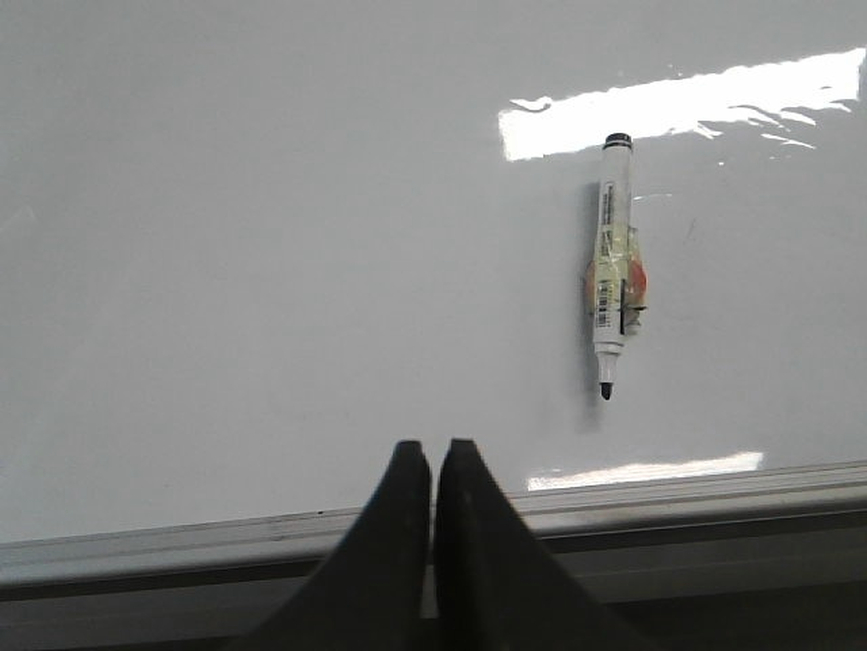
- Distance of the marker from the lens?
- 0.326 m.
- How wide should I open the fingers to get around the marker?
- 0.017 m.
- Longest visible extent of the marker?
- 0.133 m.
